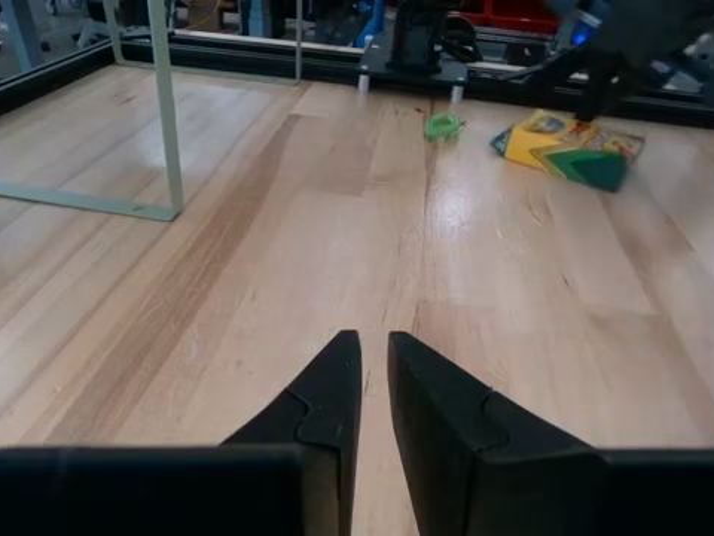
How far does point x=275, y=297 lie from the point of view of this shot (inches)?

10.1

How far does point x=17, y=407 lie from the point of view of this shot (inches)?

7.4

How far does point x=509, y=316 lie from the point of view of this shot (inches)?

10.4

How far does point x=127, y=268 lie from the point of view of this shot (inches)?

10.5

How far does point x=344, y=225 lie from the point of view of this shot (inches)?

12.6

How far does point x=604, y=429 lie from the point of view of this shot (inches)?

8.2

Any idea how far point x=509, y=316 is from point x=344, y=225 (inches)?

4.7

